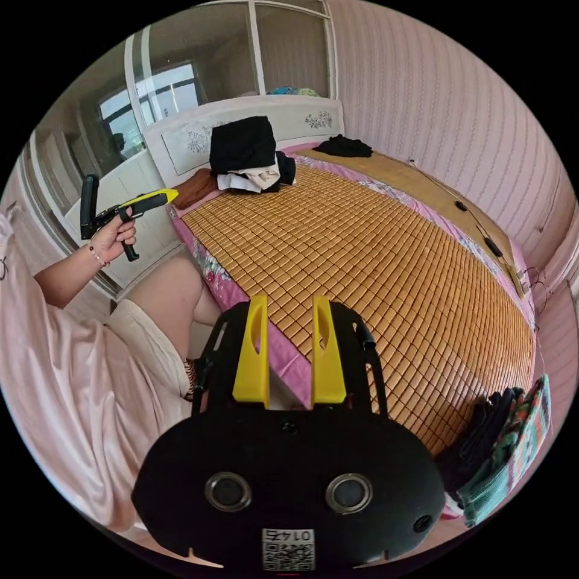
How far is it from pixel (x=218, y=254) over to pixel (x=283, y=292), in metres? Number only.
0.215
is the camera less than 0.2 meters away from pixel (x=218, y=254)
No.
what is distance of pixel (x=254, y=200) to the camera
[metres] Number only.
0.560
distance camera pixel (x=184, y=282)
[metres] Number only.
0.360
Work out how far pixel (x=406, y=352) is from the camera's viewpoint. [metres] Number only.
0.274
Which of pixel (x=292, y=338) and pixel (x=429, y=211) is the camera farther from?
pixel (x=429, y=211)
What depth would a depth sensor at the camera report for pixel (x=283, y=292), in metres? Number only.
0.356
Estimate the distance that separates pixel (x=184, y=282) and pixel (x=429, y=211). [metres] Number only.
0.968
